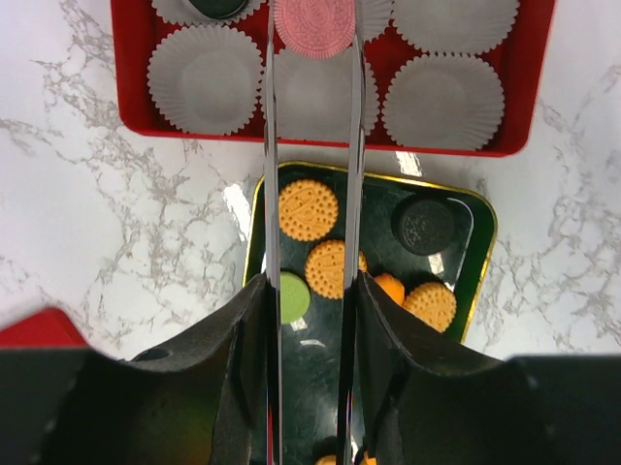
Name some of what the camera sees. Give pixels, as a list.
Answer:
- pink cookie (312, 23)

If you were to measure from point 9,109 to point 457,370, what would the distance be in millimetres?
356

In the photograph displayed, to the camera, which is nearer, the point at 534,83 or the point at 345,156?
the point at 534,83

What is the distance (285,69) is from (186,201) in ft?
0.415

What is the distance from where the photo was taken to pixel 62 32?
26.9 centimetres

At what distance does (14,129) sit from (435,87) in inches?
12.42

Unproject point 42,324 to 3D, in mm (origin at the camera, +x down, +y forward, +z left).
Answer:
(77, 320, 233)

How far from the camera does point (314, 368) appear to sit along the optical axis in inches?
13.19

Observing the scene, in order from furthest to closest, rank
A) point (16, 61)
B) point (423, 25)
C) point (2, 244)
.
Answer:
point (2, 244)
point (16, 61)
point (423, 25)

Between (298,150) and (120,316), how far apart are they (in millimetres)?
209

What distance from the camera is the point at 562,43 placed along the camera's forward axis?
0.269 metres

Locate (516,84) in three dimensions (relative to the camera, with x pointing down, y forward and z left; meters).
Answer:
(-0.095, 0.240, -0.128)

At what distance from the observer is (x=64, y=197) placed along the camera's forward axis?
30.0 centimetres

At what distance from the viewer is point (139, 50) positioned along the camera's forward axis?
0.779 ft

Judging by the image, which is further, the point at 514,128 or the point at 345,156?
the point at 345,156

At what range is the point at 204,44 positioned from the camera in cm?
25.2

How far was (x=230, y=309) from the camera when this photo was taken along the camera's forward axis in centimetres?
10.5

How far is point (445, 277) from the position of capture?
31.2cm
